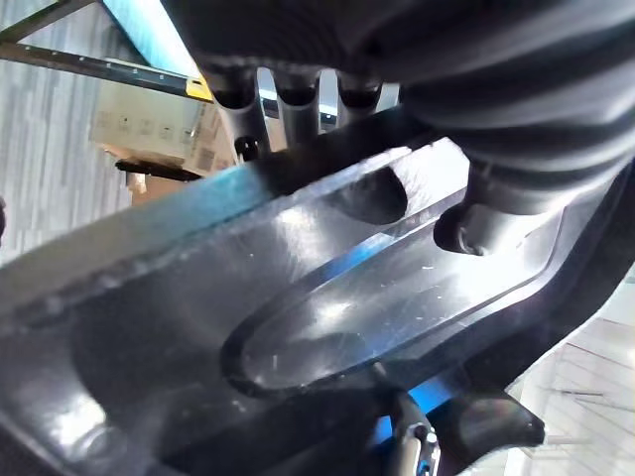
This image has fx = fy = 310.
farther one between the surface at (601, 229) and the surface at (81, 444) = surface at (601, 229)
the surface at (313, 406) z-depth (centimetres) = 18
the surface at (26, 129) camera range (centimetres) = 99
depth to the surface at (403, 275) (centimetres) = 16
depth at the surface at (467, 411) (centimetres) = 19
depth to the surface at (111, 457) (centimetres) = 12
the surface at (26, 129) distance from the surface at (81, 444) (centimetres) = 133
